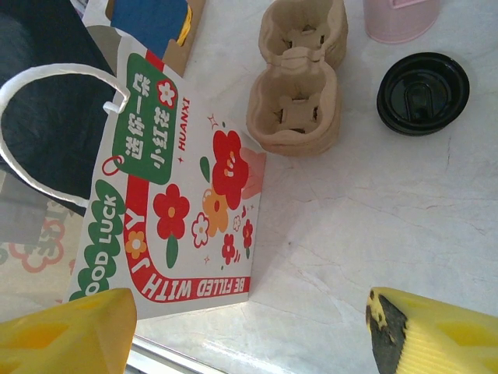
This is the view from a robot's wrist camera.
Suppose the loose black lid gets towed away from the pulp cup carrier. Which side of the loose black lid is at the front, left or right? -> right
From the camera's view, is it untrue that the pulp cup carrier is not to the right of the loose black lid? -> no
